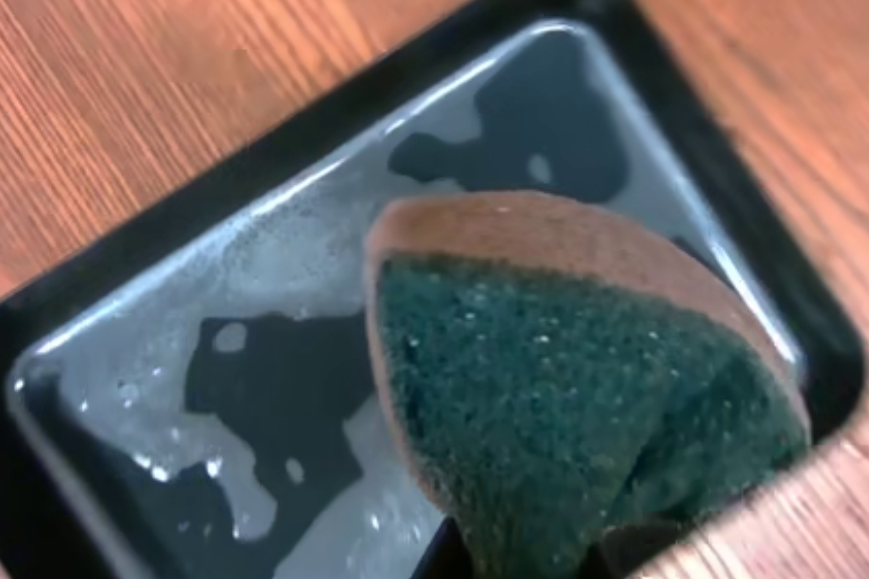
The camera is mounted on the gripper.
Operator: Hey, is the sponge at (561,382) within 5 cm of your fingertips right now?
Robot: yes
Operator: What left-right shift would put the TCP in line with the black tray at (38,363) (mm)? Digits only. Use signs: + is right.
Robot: -175
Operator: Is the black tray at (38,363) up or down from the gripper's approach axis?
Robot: down
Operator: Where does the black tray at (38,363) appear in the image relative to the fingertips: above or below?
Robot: above
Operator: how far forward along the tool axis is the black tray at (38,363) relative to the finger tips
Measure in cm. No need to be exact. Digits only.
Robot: 14
